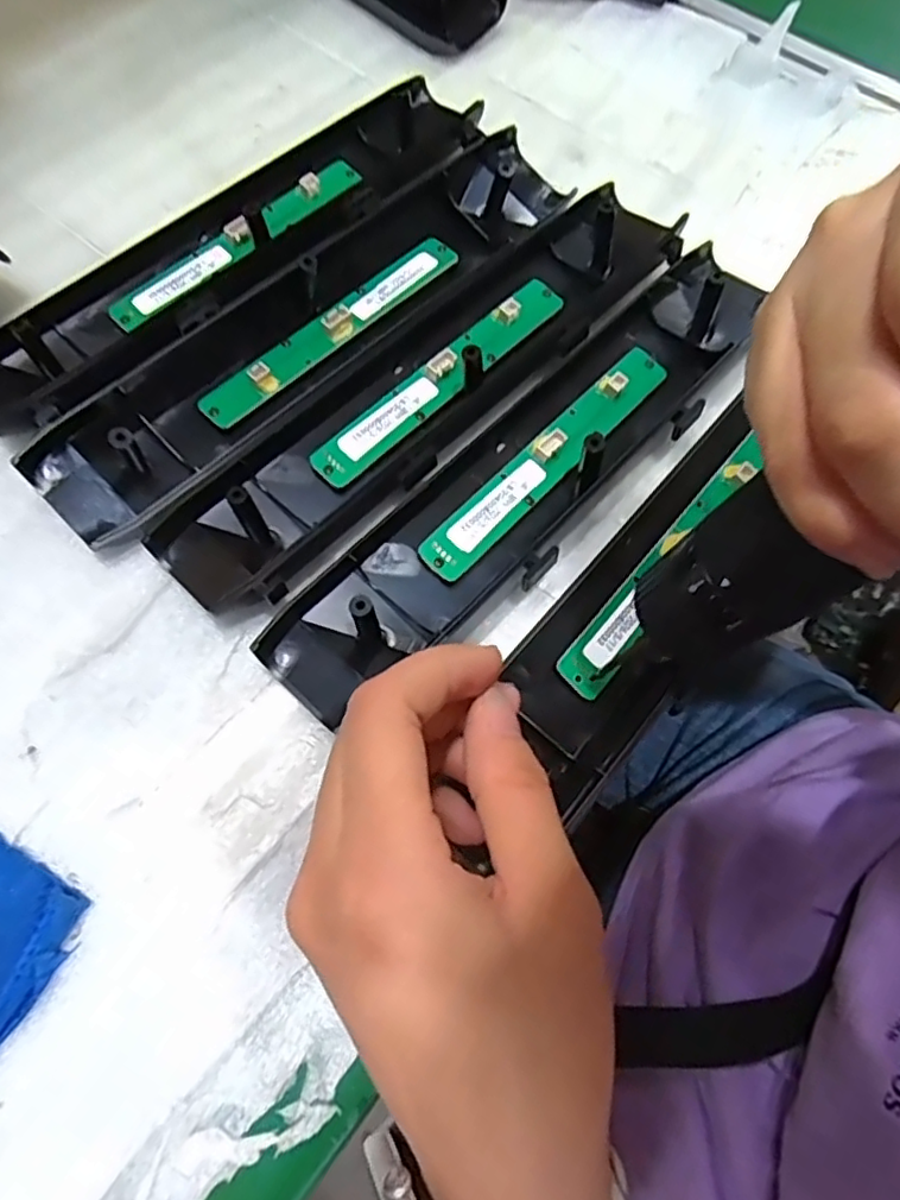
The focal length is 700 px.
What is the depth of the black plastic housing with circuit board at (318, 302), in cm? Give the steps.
Endpoints: (49, 501), (521, 153)
True size: about 25.5 cm
Size in pixels = sqrt((521 - 49)^2 + (501 - 153)^2) = 586 px
Depth = focal length * true size / size in pixels = 700 * 25.5 / 586 = 30.5 cm
